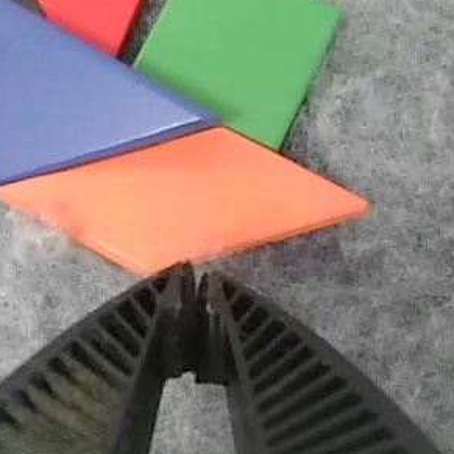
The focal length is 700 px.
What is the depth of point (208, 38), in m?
0.149
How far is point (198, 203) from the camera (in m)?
0.140
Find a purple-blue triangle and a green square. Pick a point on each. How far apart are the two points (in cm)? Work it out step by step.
Purple-blue triangle: at (58, 105), depth ≈ 13.9 cm
Green square: at (239, 39), depth ≈ 14.9 cm
Difference across the image ≈ 3.8 cm
Depth difference = 14.9 - 13.9 = 1.0 cm
Total distance = sqrt(difference across the image^2 + depth difference^2) = sqrt(3.8^2 + 1.0^2) = 3.9 cm
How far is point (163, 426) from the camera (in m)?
0.140
